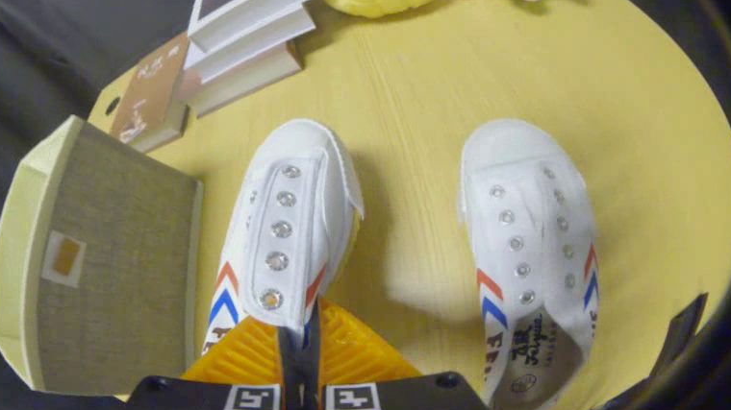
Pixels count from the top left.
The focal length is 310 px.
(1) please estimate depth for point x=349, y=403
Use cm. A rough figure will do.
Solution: The camera is separated from point x=349, y=403 by 7 centimeters.
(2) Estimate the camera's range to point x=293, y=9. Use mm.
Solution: In this image, the depth of point x=293, y=9 is roughly 279 millimeters.
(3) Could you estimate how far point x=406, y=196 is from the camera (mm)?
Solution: Point x=406, y=196 appears at a camera distance of 251 millimeters.
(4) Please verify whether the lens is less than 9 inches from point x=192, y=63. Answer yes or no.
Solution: No.
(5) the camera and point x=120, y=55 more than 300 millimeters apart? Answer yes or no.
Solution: Yes.
